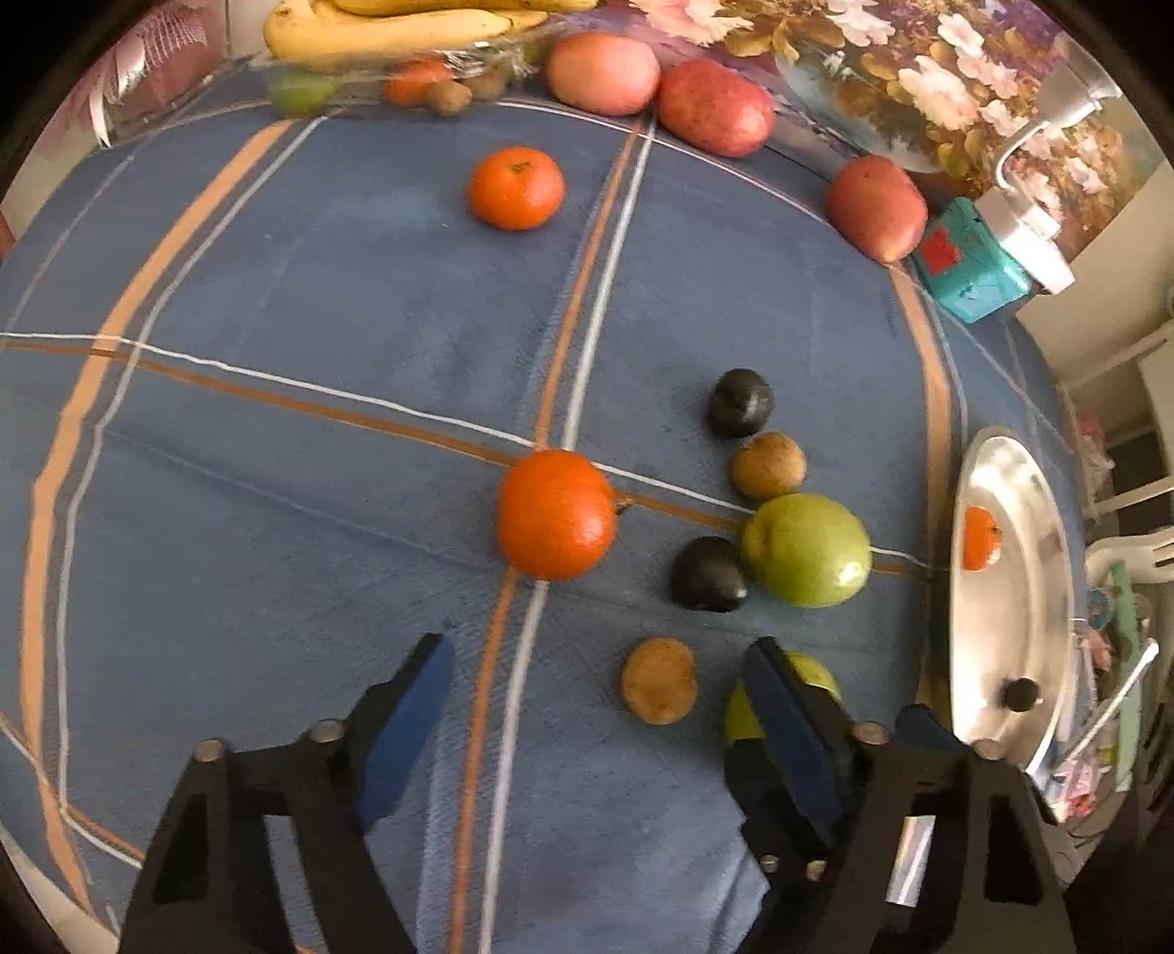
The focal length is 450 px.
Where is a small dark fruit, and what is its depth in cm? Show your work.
Location: (706, 577)
Edge pixels: (708, 536), (708, 610)
Span in the image = 610 - 536 = 74 px
Actual span ≈ 2.3 cm
Depth = focal length * actual span / span in the image = 450 * 2.3 / 74 = 14.0 cm
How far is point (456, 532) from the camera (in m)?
0.13
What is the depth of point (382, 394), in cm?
13.3
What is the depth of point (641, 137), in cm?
19.7
